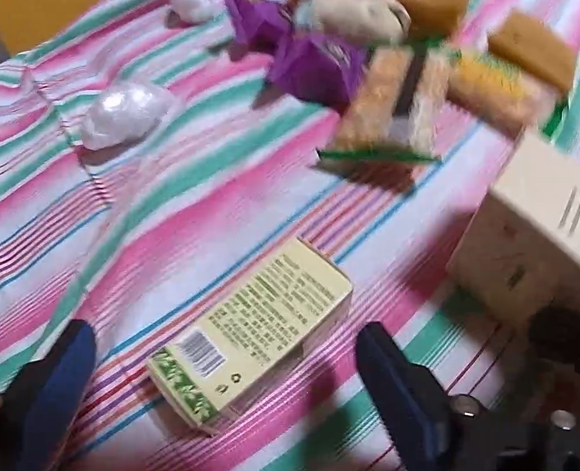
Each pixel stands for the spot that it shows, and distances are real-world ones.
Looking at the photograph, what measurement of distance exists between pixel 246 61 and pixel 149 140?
9.1cm

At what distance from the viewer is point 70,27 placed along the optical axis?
30.6 cm

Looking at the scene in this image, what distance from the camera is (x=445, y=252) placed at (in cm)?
16.1

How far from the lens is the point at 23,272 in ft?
0.576

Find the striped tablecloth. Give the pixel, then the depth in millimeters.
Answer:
[164, 171], 183 millimeters

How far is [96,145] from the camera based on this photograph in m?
0.203

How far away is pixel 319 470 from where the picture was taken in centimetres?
11.9

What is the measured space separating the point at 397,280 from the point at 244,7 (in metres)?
0.209

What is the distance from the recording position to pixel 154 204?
0.563ft

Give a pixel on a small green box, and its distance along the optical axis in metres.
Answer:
(257, 333), 0.120 metres

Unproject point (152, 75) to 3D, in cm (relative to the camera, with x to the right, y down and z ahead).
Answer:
(-10.3, -12.4, 26.3)

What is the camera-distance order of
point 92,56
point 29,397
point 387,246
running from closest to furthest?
point 29,397 < point 387,246 < point 92,56

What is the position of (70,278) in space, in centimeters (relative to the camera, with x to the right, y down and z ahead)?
(-11.1, 2.3, 17.1)

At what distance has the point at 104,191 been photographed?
20.0 cm

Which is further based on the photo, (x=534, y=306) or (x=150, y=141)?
(x=150, y=141)

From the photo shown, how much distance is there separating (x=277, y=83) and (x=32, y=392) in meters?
0.198

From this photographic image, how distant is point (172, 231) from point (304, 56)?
0.125 meters

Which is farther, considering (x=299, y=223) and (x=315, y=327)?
(x=299, y=223)

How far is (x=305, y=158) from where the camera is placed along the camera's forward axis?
198mm
